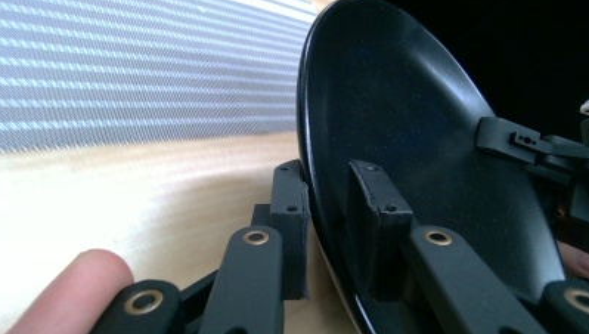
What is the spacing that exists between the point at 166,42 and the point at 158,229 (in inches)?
5.52

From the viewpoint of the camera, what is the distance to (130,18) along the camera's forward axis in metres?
0.220

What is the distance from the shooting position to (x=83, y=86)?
176 mm

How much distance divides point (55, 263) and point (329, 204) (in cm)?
11.7

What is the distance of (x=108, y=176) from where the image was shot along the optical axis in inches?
6.37

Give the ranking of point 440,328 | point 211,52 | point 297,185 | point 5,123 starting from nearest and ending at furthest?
point 440,328 < point 297,185 < point 5,123 < point 211,52

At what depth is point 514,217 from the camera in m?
0.201

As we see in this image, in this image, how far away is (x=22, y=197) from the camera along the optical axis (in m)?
0.135

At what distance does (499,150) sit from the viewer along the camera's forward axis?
0.687 feet

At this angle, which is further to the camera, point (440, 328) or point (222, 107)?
point (222, 107)

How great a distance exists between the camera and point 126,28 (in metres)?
0.213

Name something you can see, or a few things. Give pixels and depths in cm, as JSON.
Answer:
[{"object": "plate", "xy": [428, 141], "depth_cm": 20.0}]

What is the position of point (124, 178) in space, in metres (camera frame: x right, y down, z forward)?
(-0.088, 0.006, 0.166)

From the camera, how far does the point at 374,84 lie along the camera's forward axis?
0.195 meters

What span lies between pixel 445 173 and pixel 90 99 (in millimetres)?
209

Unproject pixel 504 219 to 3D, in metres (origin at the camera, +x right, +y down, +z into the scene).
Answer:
(0.132, 0.033, 0.199)

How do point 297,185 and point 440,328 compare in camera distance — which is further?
point 297,185

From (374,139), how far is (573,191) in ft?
0.499
